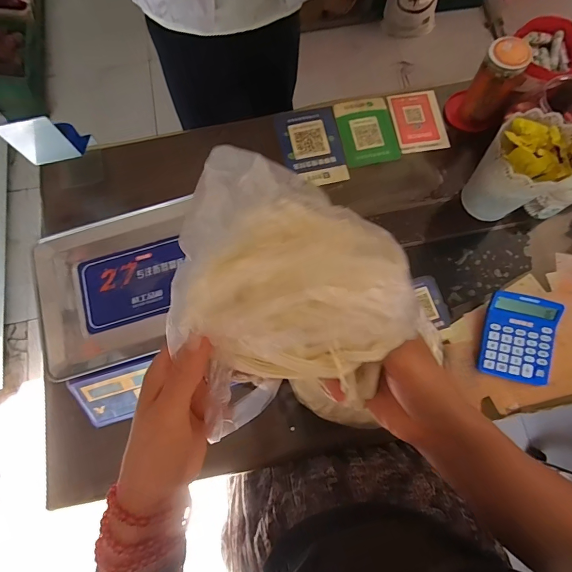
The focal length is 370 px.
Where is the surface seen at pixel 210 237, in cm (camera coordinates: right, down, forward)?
(-4.7, -3.0, 23.0)

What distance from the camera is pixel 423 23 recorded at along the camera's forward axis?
175.9 cm

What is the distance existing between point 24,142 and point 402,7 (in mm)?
1778

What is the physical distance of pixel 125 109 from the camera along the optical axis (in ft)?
6.166

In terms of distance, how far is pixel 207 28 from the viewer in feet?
2.569

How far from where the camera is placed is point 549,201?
679mm

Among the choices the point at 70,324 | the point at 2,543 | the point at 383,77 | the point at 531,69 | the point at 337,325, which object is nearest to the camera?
the point at 337,325

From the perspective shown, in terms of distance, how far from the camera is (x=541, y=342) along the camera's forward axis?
0.634m

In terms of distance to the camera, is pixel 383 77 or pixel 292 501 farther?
pixel 383 77

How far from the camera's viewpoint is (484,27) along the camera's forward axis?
182.3 cm

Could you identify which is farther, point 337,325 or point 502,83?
point 502,83

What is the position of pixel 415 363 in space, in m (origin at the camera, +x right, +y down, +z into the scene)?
(0.083, 0.050, 0.235)

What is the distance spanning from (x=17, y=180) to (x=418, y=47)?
77.04 inches

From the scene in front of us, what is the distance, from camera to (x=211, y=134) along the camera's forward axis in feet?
2.866

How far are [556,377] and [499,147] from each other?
409mm

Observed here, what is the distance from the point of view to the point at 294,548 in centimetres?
38.4

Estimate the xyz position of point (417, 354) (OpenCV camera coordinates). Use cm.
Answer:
(8.5, 4.4, 23.8)

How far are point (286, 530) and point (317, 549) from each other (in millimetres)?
72

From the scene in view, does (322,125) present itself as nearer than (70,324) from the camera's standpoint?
No

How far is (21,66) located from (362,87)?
1515mm

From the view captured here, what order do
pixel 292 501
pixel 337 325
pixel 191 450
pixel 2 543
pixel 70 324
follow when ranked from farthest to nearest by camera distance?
pixel 2 543
pixel 70 324
pixel 292 501
pixel 191 450
pixel 337 325

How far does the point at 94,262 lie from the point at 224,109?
2.121 ft

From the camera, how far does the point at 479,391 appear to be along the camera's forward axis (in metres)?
0.642
